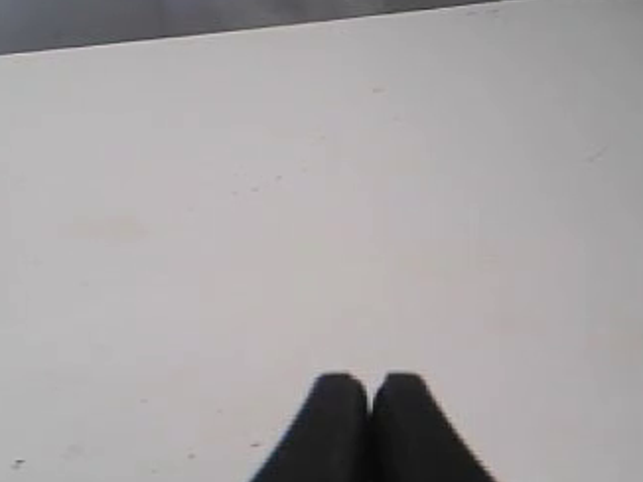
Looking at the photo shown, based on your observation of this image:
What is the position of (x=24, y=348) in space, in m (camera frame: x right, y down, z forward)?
(-0.127, 0.046, 0.425)

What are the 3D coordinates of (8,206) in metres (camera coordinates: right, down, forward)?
(-0.165, -0.018, 0.522)

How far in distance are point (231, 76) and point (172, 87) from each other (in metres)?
0.038

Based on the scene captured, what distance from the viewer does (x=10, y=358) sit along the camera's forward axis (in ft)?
1.380

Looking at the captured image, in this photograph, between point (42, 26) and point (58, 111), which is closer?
point (58, 111)

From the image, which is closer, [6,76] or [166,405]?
[166,405]

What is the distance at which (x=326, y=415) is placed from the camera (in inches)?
4.38

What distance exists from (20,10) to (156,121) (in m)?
0.379

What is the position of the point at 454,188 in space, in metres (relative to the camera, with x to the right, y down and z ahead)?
(0.068, -0.027, 0.494)

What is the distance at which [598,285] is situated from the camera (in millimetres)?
419

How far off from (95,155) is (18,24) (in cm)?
40.1

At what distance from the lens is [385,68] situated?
2.027 ft

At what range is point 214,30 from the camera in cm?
88.4

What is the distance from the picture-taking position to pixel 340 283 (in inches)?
17.31

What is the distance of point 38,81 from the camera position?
652 mm

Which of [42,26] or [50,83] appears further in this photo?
[42,26]

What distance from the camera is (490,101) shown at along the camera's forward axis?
0.567 m

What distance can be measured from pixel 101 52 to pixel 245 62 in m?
0.109

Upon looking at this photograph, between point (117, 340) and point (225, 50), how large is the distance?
300 millimetres

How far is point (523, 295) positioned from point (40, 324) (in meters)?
0.213

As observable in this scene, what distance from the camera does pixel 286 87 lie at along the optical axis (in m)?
0.608

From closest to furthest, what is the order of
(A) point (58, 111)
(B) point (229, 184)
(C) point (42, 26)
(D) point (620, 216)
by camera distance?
(D) point (620, 216) → (B) point (229, 184) → (A) point (58, 111) → (C) point (42, 26)

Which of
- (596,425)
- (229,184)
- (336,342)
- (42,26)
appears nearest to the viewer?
(596,425)
